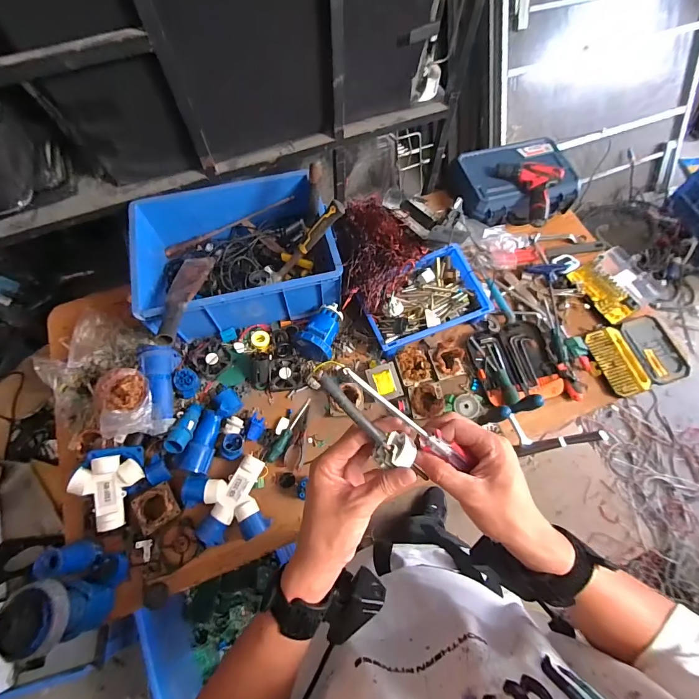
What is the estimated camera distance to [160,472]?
80.3 cm

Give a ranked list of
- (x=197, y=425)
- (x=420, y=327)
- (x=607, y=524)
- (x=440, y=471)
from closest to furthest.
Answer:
(x=440, y=471) → (x=197, y=425) → (x=420, y=327) → (x=607, y=524)

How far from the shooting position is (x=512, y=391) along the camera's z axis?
35.80 inches

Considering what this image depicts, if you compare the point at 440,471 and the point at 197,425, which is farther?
the point at 197,425

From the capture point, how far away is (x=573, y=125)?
1881 millimetres

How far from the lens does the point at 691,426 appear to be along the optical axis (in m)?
1.758

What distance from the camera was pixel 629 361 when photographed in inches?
38.81

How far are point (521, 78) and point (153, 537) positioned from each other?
220.7 centimetres

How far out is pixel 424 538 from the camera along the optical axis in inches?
29.43

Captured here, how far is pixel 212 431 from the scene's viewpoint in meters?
0.849

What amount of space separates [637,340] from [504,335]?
0.383 metres

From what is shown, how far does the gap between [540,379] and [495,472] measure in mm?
750

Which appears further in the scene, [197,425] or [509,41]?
[509,41]

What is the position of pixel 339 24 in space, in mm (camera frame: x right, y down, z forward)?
(-22, -710, 792)

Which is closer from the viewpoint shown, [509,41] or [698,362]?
[509,41]

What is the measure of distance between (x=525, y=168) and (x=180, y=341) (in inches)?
43.00

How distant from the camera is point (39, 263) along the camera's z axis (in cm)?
164.7

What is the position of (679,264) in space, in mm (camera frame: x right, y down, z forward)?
(1843, -474, 2023)

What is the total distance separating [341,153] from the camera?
3.584 ft

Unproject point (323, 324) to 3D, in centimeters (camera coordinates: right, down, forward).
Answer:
(-6.4, -6.1, 89.7)

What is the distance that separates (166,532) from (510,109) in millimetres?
2099

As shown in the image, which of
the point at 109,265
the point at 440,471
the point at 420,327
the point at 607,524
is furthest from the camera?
the point at 109,265

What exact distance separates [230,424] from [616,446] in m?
1.755
